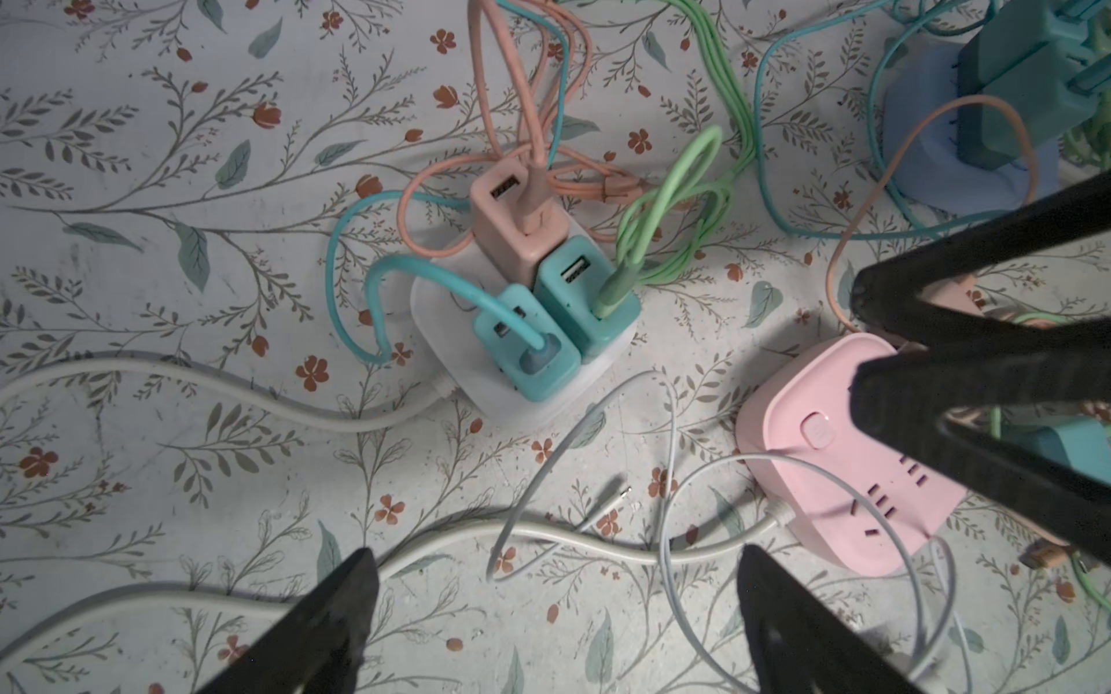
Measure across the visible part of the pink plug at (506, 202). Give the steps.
Real size ~ 4.1 cm
Edge pixels: (483, 173), (548, 254)
Size in pixels = sqrt((548 - 483)**2 + (254 - 173)**2) = 104 px
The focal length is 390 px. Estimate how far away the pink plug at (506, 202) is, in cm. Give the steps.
Distance from the camera = focal length * real size / size in pixels = 390 * 4.1 / 104 = 15.4 cm
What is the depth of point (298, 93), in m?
0.24
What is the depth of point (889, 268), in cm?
11.5
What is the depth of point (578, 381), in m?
0.19
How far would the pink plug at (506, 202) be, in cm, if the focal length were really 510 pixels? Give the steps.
Distance from the camera = focal length * real size / size in pixels = 510 * 4.1 / 104 = 20.1 cm
